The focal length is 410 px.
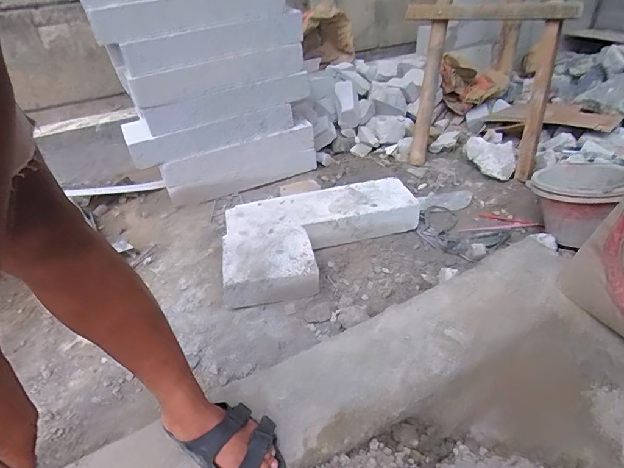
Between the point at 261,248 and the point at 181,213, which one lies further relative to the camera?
the point at 181,213

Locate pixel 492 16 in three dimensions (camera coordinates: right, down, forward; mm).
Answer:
(570, -688, 1286)

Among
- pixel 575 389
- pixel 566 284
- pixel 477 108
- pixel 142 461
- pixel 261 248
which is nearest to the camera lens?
pixel 142 461

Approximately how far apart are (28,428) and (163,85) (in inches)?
45.75

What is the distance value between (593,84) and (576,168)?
0.762 metres

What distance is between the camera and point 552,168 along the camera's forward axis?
1227 millimetres

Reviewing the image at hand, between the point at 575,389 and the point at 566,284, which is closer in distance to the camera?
the point at 575,389

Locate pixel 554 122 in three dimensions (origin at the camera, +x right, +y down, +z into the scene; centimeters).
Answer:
(89.5, -41.2, 149.7)

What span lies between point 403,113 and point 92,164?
1316mm

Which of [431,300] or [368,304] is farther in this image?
[368,304]

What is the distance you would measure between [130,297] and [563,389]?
2.767 feet

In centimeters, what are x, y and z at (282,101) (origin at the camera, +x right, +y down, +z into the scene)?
(-10.3, -46.1, 141.5)

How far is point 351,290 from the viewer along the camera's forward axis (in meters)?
1.108

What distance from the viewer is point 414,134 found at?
1.722 metres

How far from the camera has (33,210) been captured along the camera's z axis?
1.619 ft

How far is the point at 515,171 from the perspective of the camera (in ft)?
4.755

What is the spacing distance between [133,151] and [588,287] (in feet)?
4.364

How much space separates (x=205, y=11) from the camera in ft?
3.852

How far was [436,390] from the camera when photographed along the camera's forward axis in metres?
0.786

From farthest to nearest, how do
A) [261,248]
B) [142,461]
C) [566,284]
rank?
[261,248] → [566,284] → [142,461]

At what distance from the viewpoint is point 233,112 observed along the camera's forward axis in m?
1.384

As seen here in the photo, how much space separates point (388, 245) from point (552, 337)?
50.8cm

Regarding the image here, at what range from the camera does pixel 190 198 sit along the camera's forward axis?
1.509m
